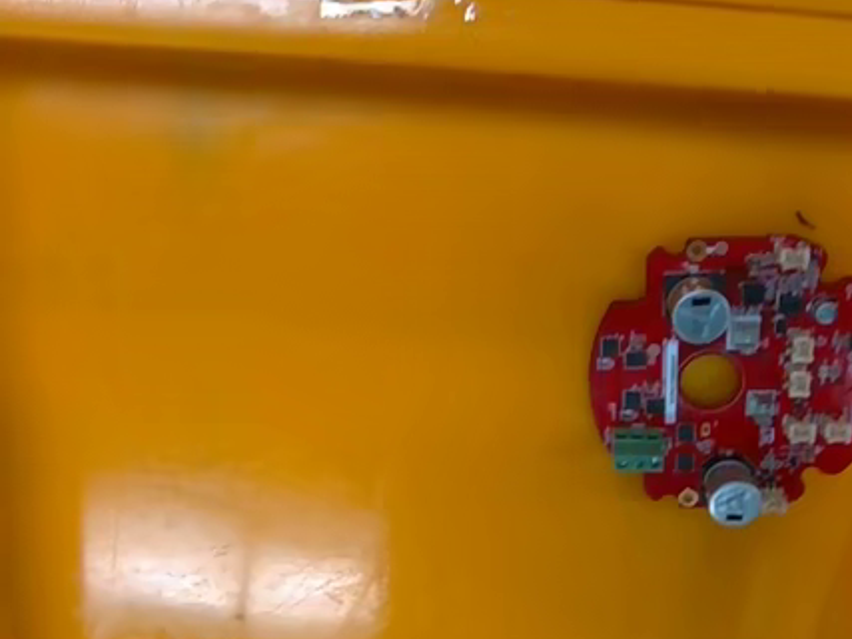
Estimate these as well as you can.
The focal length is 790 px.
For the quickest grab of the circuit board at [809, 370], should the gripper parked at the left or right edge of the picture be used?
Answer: right
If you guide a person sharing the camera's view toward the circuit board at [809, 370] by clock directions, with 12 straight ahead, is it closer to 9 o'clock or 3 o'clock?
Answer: 3 o'clock
